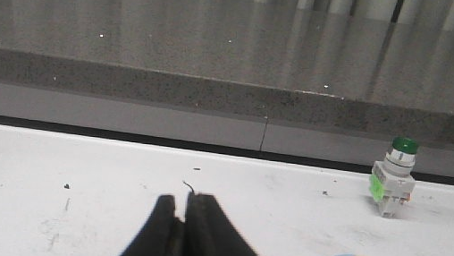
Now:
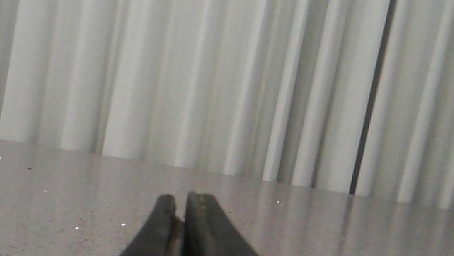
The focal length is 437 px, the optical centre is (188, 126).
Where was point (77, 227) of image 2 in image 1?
[101, 35]
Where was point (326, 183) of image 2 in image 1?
[367, 12]
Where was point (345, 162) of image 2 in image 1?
out of view
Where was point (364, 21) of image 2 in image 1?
out of view
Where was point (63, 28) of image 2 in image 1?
out of view
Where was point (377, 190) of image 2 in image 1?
[422, 18]
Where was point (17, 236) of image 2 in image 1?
[39, 38]
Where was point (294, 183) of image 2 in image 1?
[331, 12]
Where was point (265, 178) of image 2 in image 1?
[300, 6]
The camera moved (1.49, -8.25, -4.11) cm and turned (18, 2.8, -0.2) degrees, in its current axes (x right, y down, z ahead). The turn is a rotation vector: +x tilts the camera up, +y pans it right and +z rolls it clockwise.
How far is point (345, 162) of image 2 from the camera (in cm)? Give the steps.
Match in image 1: out of view, so can't triangulate
Estimated depth ~ 118.4 cm
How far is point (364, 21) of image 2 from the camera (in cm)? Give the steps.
Match in image 1: out of view, so can't triangulate
Estimated depth ~ 114.2 cm
